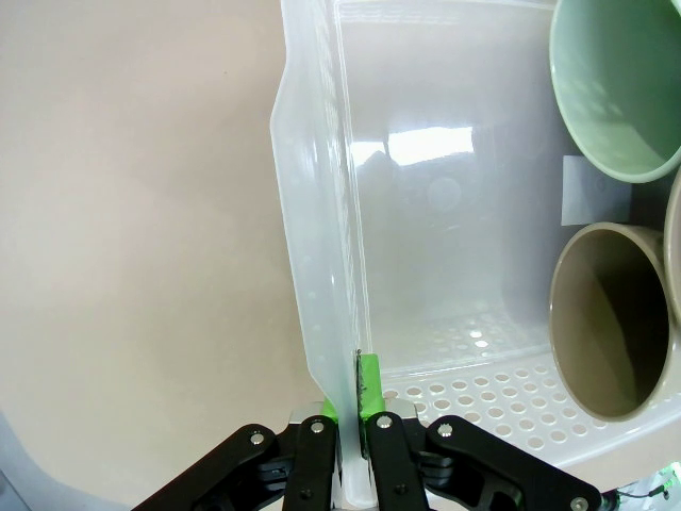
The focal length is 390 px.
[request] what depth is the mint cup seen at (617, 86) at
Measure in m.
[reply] Depth: 0.131 metres.
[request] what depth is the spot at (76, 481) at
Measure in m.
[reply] Depth: 0.329 metres.
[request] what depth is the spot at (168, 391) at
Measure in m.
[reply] Depth: 0.249 metres.
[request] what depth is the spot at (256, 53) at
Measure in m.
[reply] Depth: 0.169 metres.
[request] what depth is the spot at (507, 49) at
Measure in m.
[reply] Depth: 0.151 metres.
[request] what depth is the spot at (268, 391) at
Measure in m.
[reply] Depth: 0.239 metres.
